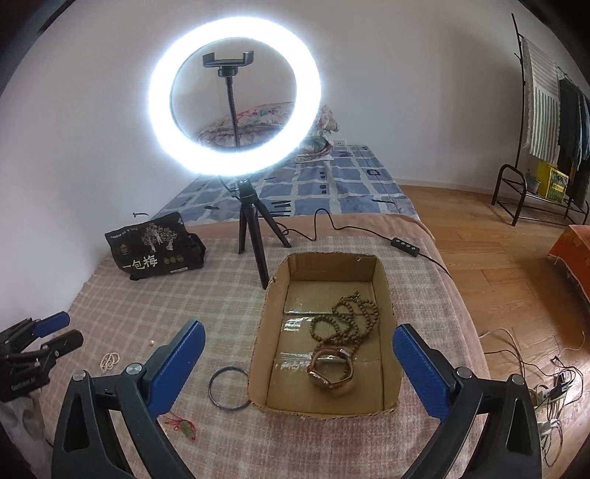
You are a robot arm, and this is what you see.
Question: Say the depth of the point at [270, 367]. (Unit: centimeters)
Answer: Looks like 29.0 centimeters.

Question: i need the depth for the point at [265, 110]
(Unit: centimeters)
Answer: 95.0 centimeters from the camera.

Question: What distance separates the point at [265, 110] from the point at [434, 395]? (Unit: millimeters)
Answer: It comes to 1197 millimeters.

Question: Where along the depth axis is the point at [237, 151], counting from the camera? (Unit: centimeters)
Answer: 32.3 centimeters.

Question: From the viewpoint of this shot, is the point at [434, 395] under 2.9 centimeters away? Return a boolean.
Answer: False

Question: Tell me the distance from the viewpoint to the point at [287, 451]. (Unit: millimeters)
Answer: Roughly 202 millimeters.

